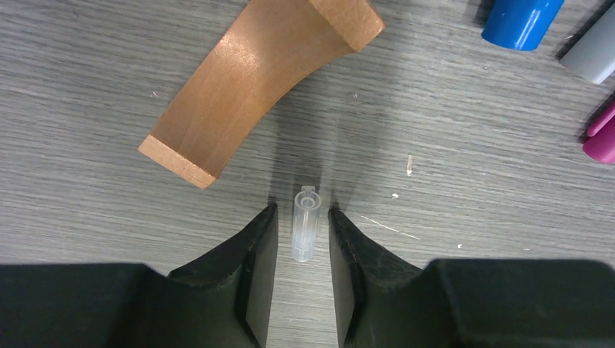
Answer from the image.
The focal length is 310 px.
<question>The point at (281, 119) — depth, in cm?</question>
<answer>11.5 centimetres from the camera.</answer>
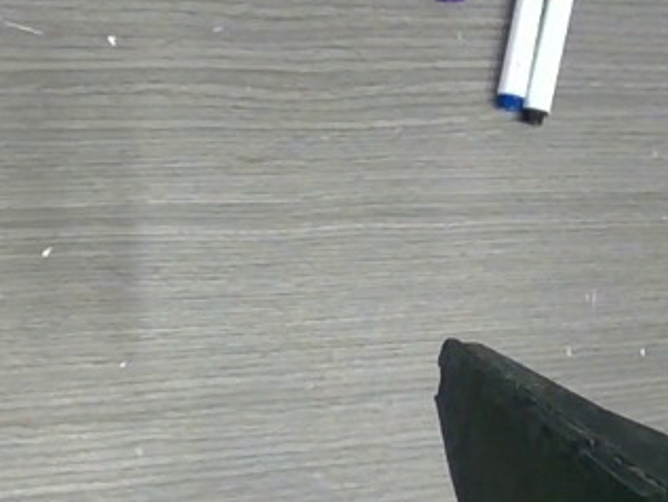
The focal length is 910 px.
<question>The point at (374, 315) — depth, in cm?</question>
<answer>33.6 centimetres from the camera.</answer>
